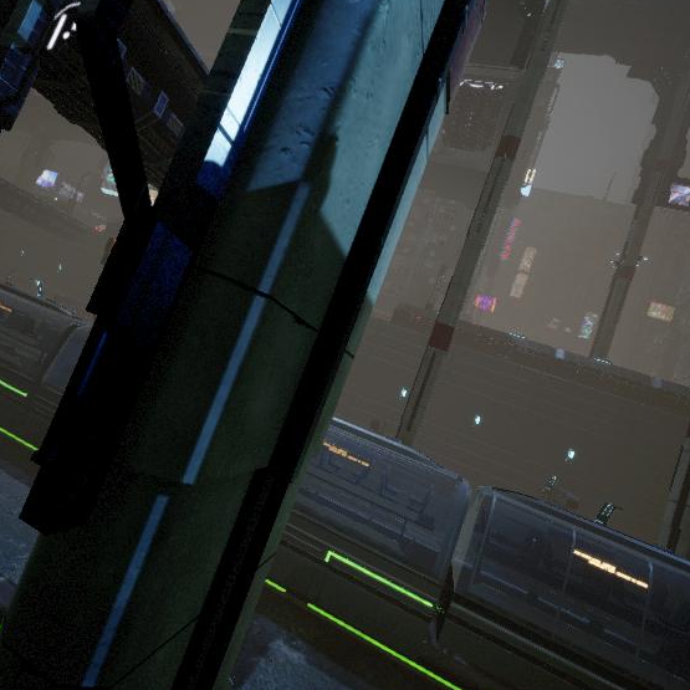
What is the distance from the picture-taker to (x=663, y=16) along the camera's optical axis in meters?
31.1

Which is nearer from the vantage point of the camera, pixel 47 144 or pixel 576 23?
pixel 576 23

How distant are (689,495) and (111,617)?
1936 centimetres

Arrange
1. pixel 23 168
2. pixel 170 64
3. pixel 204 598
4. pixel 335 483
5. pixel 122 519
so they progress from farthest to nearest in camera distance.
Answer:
1. pixel 23 168
2. pixel 335 483
3. pixel 170 64
4. pixel 204 598
5. pixel 122 519

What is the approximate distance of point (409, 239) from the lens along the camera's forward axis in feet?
144

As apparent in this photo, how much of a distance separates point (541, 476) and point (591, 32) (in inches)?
1438

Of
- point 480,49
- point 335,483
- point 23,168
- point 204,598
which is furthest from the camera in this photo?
point 23,168

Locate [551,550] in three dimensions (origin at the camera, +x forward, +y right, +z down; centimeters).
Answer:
(1117, 571, 570)

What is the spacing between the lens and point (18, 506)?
12.7 meters

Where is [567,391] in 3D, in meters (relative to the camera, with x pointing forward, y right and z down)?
(27.39, 15.08, 3.13)

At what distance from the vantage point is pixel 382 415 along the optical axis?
29.9 m

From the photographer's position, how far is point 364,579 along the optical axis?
11598 millimetres

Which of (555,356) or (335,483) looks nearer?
(335,483)

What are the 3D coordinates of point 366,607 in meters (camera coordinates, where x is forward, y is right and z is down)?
(11.55, 0.60, 7.62)

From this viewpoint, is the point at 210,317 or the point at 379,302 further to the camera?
the point at 379,302

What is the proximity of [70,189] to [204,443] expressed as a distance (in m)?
78.4

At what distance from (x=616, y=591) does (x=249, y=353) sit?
44.7ft

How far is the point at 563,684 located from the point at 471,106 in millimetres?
30546

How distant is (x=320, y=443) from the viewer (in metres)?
3.45

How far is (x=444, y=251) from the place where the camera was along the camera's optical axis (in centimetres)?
4119

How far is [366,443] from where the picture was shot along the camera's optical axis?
29751mm

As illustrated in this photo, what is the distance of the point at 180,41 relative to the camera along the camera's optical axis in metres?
8.66

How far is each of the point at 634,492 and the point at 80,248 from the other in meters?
50.9
